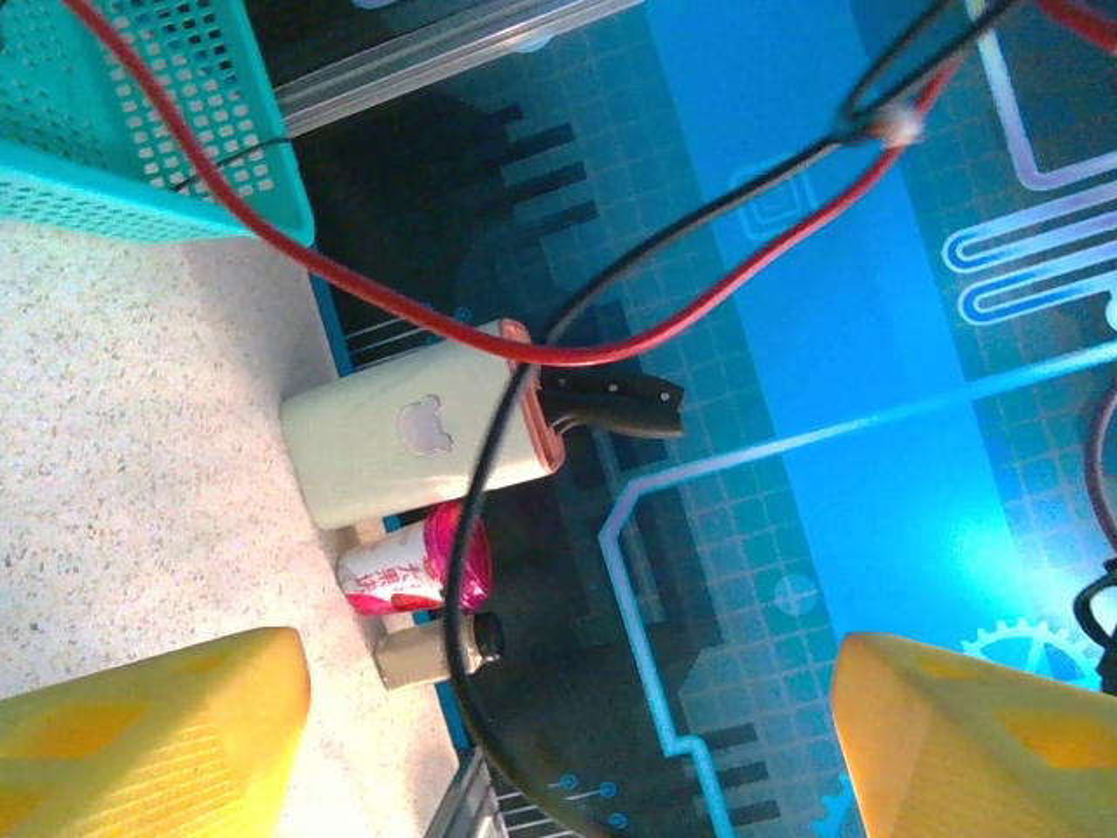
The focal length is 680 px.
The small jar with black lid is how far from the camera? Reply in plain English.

Measured from the camera, the small jar with black lid is 58.8 cm away.

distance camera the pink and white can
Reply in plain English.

Measured from the camera, the pink and white can is 55.5 cm away.

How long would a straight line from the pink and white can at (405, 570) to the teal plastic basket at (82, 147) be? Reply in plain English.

The pink and white can at (405, 570) and the teal plastic basket at (82, 147) sit about 36.7 cm from each other.

